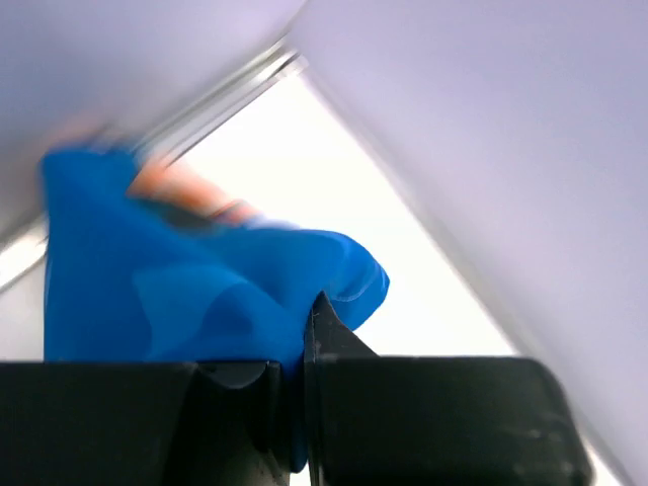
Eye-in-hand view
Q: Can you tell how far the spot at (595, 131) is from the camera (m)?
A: 0.37 m.
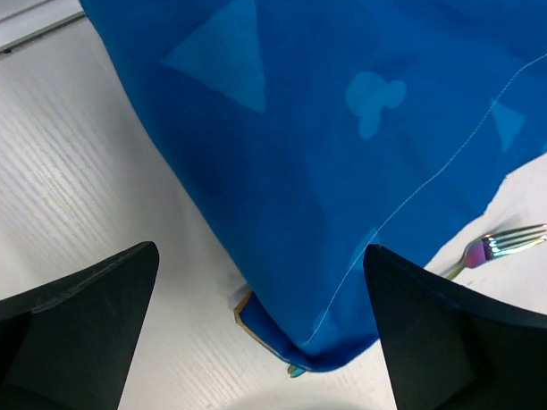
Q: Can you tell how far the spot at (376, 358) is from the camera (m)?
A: 0.26 m.
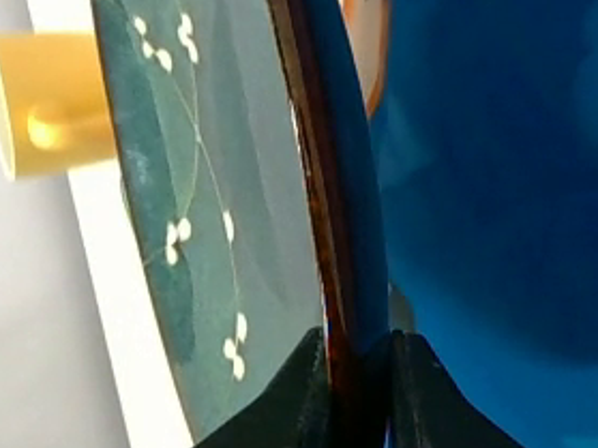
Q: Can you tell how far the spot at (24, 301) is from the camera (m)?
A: 0.90 m.
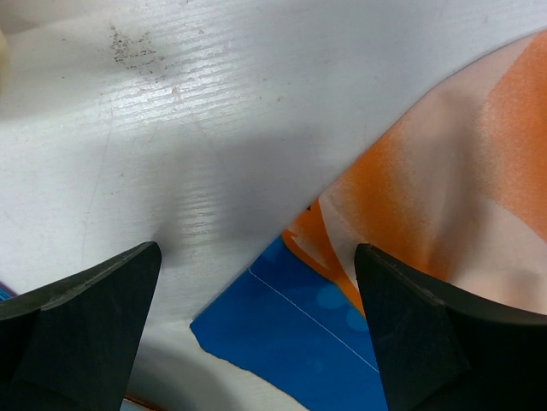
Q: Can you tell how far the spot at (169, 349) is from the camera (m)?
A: 0.17 m.
